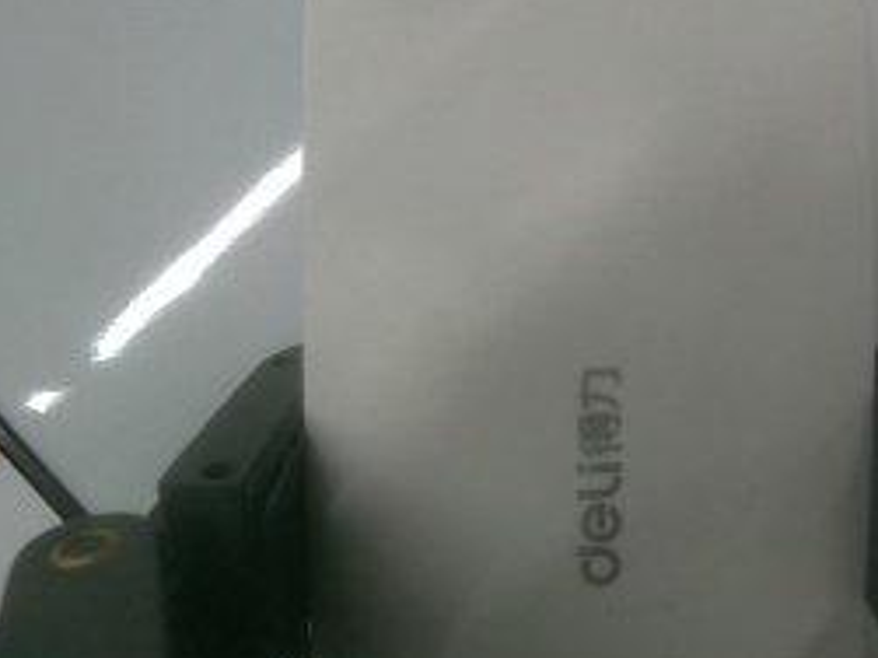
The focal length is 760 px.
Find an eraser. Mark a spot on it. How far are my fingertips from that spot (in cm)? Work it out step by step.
Where the fingertips would meet: pixel (572, 386), depth ≈ 11.2 cm
Eraser: pixel (585, 327), depth ≈ 7.9 cm
Forward = object depth − fingertip depth = 7.9 − 11.2 = -3.3 cm
Right of the fingertips ≈ -0.2 cm
Down from the fingertips ≈ -0.8 cm
Distance = √(forward² + right² + down²) = √((-3.3)² + (-0.2)² + (-0.8)²) = 3.4 cm
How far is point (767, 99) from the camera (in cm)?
8.0
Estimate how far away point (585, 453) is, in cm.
7.9
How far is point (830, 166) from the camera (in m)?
0.080
